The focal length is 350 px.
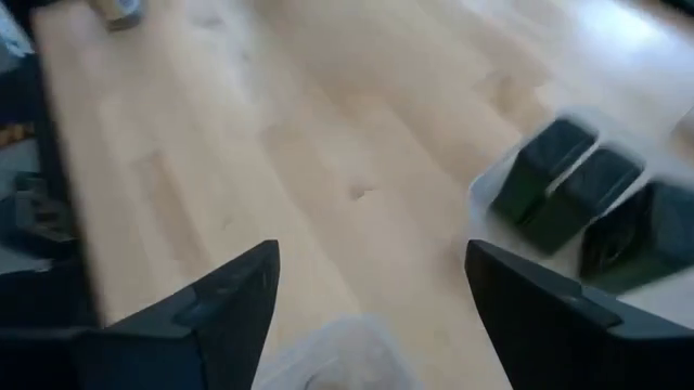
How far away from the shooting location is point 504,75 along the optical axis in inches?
15.58

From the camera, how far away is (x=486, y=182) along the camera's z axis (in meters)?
0.33

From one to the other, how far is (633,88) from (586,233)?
19.9 centimetres

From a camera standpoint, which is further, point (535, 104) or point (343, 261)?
point (535, 104)

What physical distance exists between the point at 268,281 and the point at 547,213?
242 millimetres

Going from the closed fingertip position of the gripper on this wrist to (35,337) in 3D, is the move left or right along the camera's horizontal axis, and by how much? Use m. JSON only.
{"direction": "left", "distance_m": 0.042}

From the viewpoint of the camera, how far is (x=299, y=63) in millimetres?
427

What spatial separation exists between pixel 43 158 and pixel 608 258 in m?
0.54

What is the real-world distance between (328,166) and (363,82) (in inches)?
4.68

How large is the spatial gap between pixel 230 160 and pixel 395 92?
194 millimetres

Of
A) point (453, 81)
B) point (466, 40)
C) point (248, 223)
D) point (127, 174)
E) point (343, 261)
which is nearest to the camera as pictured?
point (343, 261)

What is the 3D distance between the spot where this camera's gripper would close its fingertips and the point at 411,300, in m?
0.20

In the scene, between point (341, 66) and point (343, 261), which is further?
point (341, 66)

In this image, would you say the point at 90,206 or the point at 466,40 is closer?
the point at 90,206

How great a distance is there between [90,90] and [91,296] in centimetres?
26.9

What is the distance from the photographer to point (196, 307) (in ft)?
0.21

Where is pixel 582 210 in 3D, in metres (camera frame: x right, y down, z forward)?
(0.160, 0.010, 0.236)

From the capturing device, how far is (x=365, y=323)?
282 mm

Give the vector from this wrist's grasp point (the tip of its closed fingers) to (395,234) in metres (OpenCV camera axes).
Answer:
(0.033, 0.016, 0.207)

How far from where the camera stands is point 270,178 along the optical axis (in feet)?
1.16

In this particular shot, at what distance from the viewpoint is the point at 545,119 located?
0.36 metres

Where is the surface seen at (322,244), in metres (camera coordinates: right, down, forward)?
(-0.021, 0.043, 0.316)

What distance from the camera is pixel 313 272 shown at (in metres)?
0.30

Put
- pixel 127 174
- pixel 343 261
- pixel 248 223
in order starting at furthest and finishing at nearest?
1. pixel 127 174
2. pixel 248 223
3. pixel 343 261

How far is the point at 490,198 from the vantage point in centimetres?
32.5

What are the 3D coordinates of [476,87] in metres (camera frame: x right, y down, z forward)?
(0.145, -0.121, 0.391)

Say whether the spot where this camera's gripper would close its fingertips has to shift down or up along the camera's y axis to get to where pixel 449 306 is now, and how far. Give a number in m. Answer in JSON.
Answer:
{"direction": "down", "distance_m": 0.070}
